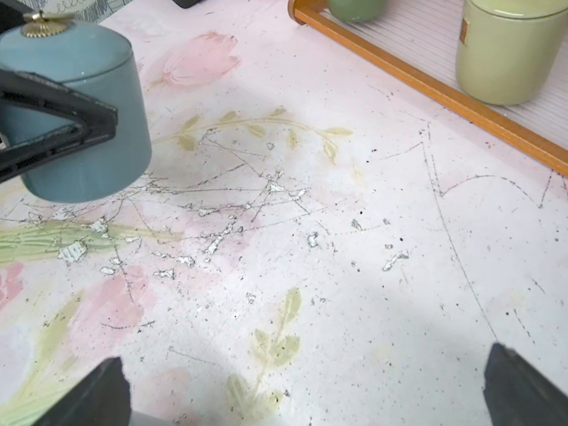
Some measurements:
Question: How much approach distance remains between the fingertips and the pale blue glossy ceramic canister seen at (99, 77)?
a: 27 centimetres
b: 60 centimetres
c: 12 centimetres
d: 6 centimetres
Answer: c: 12 centimetres

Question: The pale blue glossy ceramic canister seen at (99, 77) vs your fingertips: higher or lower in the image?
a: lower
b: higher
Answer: b: higher

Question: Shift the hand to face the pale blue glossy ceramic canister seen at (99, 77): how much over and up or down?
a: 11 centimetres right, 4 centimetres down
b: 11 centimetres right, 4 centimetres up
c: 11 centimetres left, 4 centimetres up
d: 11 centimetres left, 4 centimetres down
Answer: c: 11 centimetres left, 4 centimetres up

